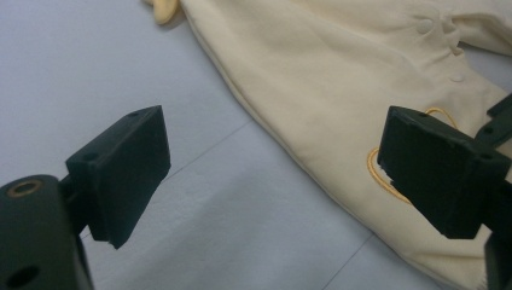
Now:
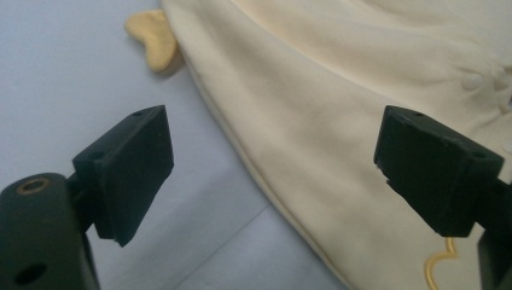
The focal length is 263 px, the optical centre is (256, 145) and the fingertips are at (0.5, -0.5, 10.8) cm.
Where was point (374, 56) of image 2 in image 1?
[342, 8]
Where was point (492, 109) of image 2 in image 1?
[443, 48]
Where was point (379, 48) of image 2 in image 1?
[347, 3]
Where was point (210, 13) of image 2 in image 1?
out of view
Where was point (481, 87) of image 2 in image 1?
[432, 30]
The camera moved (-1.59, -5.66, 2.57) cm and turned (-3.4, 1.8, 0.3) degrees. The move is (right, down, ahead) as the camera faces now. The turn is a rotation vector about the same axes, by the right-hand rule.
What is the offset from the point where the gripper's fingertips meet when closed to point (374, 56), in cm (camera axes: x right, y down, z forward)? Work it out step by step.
In image 1: (342, 8)
Lens distortion: small
With the camera's turn undone = (342, 8) rotated by (3.4, -1.8, -0.3) degrees = (335, -11)
Parallax in y = -11 - 56 = -67 px
Pixels from centre = -11 - 145 = -156 px
Depth = (focal length × move down - pixels from centre × move ahead) / parallax = (263 × (-5.66) - (-156) × 2.57) / (-67) = (-1488.58 - (-400.92)) / (-67) = -1087.66 / (-67) = 16.2 cm
Right of the camera = (x - centre x) × depth / focal length = (374 - 256) × 16.2 / 263 = 7.3 cm
Down from the camera = (y - centre y) × depth / focal length = (56 - 145) × 16.2 / 263 = -5.5 cm
Offset = (right, down, depth) - fingertips = (7.3, -5.5, 16.2) - (0.5, -0.5, 10.8) = (6.8, -5.0, 5.4) cm
Between the fingers? no
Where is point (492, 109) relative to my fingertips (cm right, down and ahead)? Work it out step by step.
In image 1: (443, 48)
Lens distortion: small
With the camera's turn undone = (443, 48) rotated by (3.4, -1.8, -0.3) degrees = (435, 31)
Parallax in y = 31 - 109 = -78 px
Pixels from centre = 31 - 145 = -114 px
Depth = (focal length × move down - pixels from centre × move ahead) / parallax = (263 × (-5.66) - (-114) × 2.57) / (-78) = (-1488.58 - (-292.98)) / (-78) = -1195.6 / (-78) = 15.3 cm
Right of the camera ≈ 13.9 cm
Down from the camera ≈ -2.1 cm
Offset = (right, down, depth) - fingertips = (13.9, -2.1, 15.3) - (0.5, -0.5, 10.8) = (13.4, -1.6, 4.5) cm
Between the fingers? no
